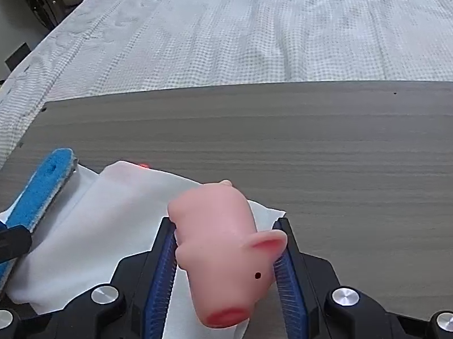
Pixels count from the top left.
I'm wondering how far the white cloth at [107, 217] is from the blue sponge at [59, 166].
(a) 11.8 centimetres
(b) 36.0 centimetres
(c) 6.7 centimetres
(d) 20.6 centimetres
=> c
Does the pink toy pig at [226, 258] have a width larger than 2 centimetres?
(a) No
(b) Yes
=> b
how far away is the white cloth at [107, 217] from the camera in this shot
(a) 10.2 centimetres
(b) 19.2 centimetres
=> b
